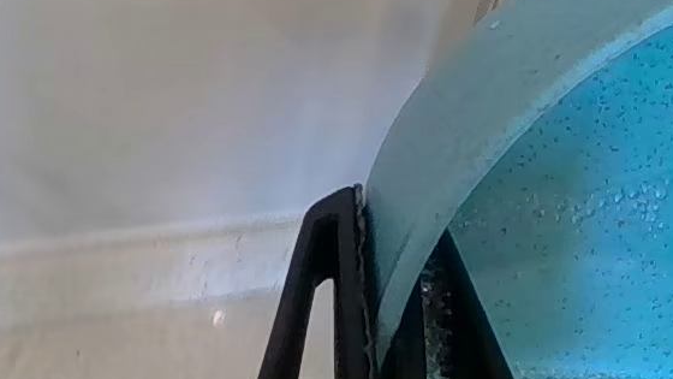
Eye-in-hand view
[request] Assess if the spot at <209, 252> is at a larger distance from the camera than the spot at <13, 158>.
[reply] Yep
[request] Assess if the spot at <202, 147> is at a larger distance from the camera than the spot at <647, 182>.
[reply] Yep
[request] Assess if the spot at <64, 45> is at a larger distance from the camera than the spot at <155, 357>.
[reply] Nope
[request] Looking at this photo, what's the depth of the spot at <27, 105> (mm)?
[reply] The camera is 364 millimeters from the spot at <27, 105>.
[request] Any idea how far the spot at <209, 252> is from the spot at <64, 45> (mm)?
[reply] Estimated: 143 millimeters.
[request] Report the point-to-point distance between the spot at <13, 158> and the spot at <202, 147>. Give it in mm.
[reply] ~95 millimeters
